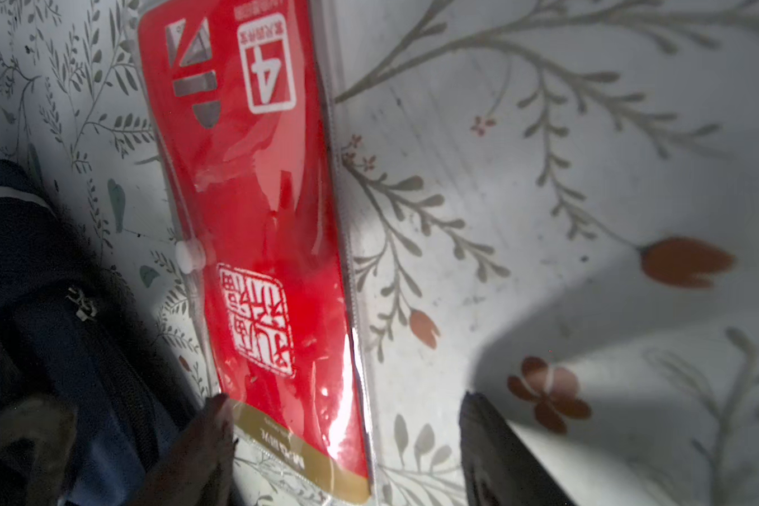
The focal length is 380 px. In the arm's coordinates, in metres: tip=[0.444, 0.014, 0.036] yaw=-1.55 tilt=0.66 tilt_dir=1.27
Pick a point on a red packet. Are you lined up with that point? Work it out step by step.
Red packet: pixel (225, 39)
Spot straight below the gripper: (391, 361)
Offset right in the picture ≈ -0.049 m
Offset up in the picture ≈ 0.087 m
Picture right, in the arm's axes = (cos(yaw), sin(yaw)) = (cos(-1.55), sin(-1.55)) = (0.021, -1.000)
Picture up, in the arm's axes = (-sin(yaw), cos(yaw)) = (1.000, 0.021)
Move = offset right * picture right + offset up * picture up = -0.049 * (0.021, -1.000) + 0.087 * (1.000, 0.021) = (0.086, 0.051) m
New position = tip + move = (0.444, 0.014) + (0.086, 0.051) = (0.530, 0.065) m
Distance to move = sqrt(0.086^2 + 0.051^2) = 0.100 m
Lined up (within 0.02 m)? 0.100 >= 0.02, so no
